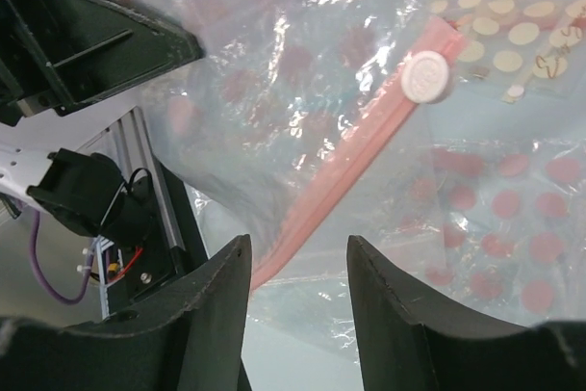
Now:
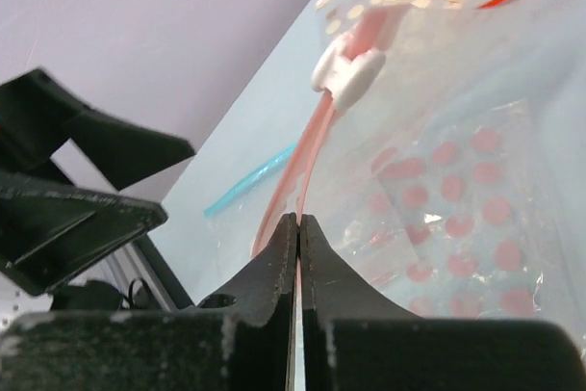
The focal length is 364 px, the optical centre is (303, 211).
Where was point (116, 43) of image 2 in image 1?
out of view
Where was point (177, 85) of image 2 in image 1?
out of view
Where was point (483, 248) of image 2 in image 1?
[514, 279]
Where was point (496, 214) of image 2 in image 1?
[542, 250]
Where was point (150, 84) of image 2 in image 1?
out of view
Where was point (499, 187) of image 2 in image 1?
[558, 224]
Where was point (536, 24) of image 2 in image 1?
out of view
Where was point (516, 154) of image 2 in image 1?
out of view
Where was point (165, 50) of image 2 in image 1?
out of view
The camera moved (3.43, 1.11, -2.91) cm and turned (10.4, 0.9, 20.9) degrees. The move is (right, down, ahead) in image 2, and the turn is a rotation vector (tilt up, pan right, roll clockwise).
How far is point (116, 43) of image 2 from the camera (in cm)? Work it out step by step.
Match in image 1: out of view, so can't triangulate
Depth by eye ≈ 59.8 cm
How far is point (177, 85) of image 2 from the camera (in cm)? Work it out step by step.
Match in image 1: out of view, so can't triangulate
Depth by eye ≈ 67.5 cm
